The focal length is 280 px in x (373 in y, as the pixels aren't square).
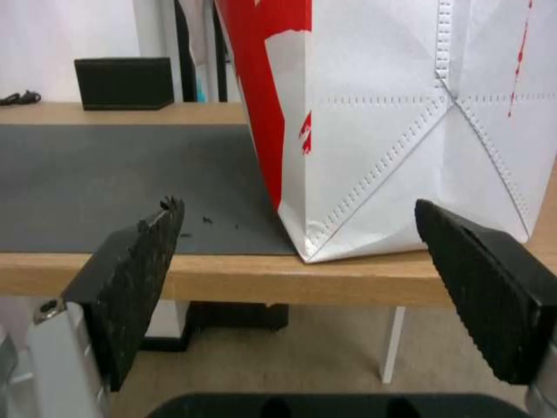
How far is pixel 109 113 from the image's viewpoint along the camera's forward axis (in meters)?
0.721

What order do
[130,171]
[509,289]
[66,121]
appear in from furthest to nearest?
[66,121] > [130,171] > [509,289]

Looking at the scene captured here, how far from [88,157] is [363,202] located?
0.464m

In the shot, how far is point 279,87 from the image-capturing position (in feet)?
0.703

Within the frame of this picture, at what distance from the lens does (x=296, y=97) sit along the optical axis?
0.690 feet

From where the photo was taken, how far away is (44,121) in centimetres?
68.1

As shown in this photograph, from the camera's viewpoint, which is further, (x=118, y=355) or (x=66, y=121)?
(x=66, y=121)

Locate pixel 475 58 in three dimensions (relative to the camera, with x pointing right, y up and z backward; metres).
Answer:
(0.143, 0.082, -0.204)

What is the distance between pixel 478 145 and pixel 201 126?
0.518 m

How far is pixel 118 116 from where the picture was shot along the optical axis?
0.699 metres

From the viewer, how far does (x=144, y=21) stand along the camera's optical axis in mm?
868

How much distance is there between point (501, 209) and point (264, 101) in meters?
0.216

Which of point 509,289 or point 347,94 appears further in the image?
point 347,94

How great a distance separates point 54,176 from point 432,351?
1.328 meters

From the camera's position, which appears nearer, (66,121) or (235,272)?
(235,272)

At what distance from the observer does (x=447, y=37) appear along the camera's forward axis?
7.83 inches

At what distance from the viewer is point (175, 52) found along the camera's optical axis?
105.6cm

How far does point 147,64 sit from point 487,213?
0.751m

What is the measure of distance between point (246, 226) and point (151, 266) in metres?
0.197

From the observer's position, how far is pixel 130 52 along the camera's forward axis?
2.717ft

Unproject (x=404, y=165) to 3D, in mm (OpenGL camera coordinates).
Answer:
(99, 26, -224)

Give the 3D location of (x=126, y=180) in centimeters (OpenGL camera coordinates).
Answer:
(-21.8, 3.0, -39.9)

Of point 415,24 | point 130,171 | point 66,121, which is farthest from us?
point 66,121
